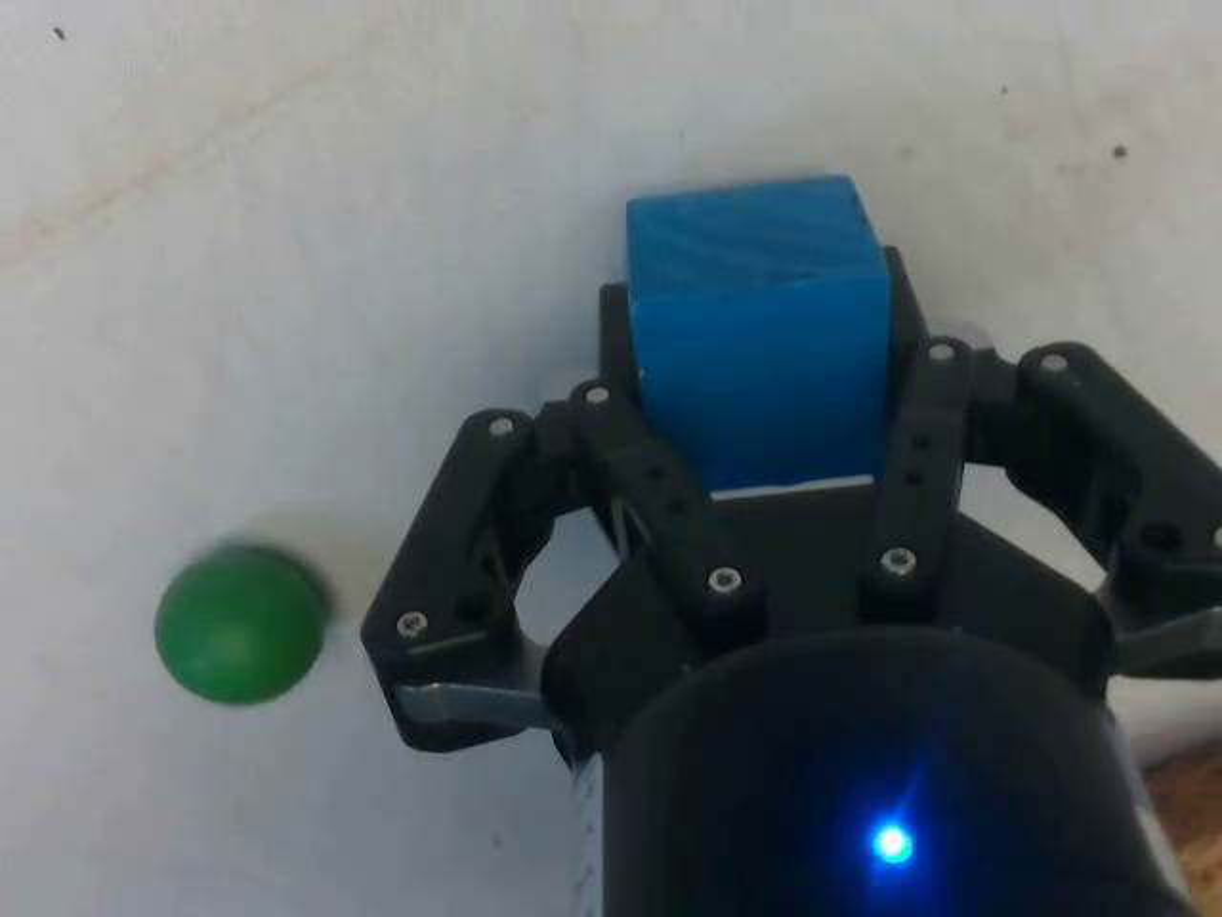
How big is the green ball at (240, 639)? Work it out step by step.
Actual size ≈ 4.2 cm
Edges: (240, 547), (240, 703)
Size in the image = 703 − 547 = 156 px
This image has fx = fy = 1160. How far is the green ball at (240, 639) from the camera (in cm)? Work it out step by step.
Depth = focal length × actual size ÷ size in the image = 1160 × 4.2 ÷ 156 = 31.2 cm
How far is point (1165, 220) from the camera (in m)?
0.27
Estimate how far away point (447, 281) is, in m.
0.28
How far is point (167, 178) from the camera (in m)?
0.27
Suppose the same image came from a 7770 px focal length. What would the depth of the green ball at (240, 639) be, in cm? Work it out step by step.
Depth = focal length × actual size ÷ size in the image = 7770 × 4.2 ÷ 156 = 209.2 cm
